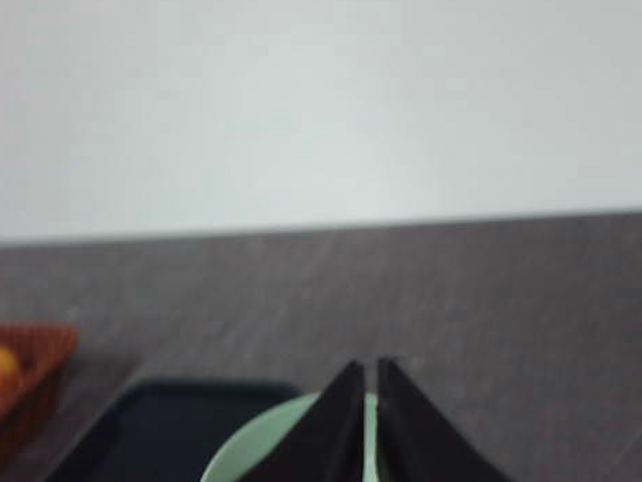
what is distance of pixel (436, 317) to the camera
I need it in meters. 0.572 m.
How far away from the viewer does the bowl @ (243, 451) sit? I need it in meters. 0.398 m.
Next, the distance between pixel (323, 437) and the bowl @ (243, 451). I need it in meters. 0.326 m.
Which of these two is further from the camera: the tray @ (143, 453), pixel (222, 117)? Pixel (222, 117).
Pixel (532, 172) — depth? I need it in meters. 0.692 m.
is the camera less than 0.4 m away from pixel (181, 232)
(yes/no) No.
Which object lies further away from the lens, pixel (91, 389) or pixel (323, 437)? Pixel (91, 389).
